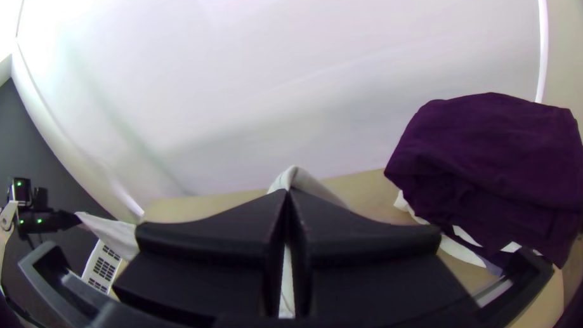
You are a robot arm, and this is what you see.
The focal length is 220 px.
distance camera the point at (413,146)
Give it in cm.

24.3 cm

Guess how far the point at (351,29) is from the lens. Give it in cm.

33.7 cm

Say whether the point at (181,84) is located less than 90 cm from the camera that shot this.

Yes

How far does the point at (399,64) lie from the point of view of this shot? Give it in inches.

14.7 in

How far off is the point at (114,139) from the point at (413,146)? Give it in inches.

38.1 in

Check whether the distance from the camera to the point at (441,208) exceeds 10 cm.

Yes

